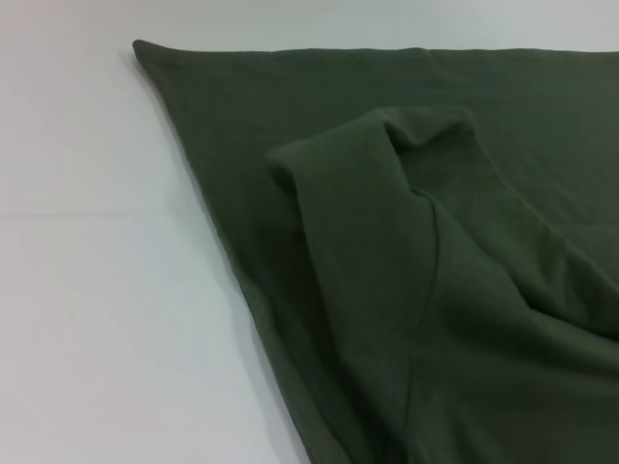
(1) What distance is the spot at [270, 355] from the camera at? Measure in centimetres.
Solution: 24 cm
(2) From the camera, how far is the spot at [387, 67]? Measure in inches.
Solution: 18 in
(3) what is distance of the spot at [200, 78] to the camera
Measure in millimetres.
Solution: 393 mm
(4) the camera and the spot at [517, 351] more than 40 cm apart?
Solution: Nope
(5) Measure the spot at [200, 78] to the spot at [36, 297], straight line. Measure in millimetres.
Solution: 203 mm
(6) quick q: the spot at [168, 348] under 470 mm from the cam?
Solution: Yep
